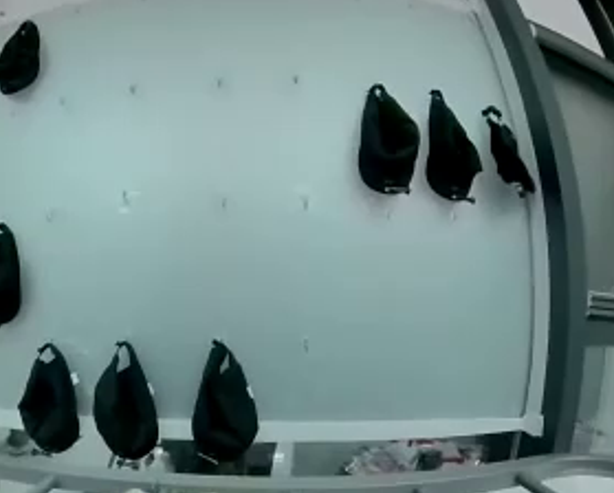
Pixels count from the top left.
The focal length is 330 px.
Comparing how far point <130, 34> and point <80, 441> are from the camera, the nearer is point <80, 441>.
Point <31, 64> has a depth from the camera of 69.2 cm.
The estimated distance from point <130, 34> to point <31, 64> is 28.5 cm.
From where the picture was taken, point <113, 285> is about 64.8 cm away.
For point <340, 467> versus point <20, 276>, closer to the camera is point <20, 276>.
